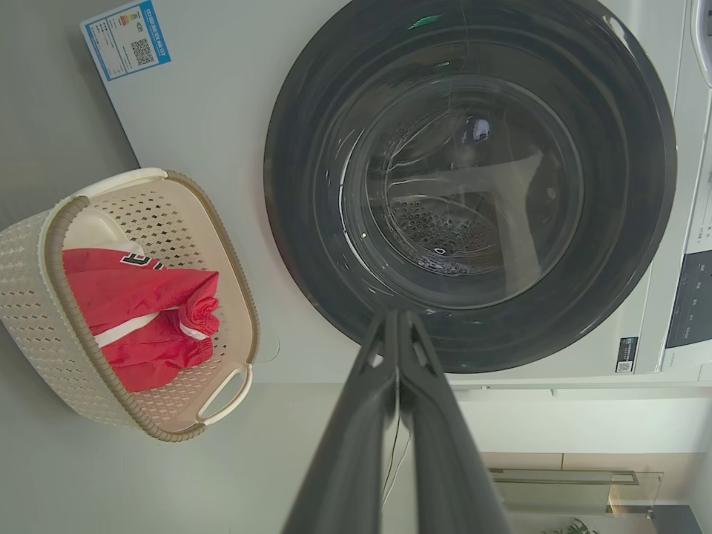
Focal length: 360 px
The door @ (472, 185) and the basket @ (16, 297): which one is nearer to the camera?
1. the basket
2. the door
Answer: 1. the basket
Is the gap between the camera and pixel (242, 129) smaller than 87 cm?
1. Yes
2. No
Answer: 1. Yes
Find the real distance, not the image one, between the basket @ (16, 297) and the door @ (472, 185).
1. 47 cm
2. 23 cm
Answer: 1. 47 cm
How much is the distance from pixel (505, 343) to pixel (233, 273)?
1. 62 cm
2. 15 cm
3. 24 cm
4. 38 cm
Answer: 4. 38 cm
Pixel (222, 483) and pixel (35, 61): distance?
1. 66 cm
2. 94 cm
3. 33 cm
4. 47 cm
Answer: 1. 66 cm
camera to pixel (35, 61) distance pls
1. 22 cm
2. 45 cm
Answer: 2. 45 cm
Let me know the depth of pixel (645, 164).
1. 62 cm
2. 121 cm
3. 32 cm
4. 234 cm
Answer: 3. 32 cm
